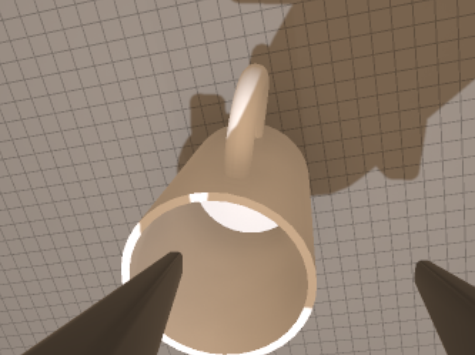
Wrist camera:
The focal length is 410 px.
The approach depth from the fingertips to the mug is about 96 mm.
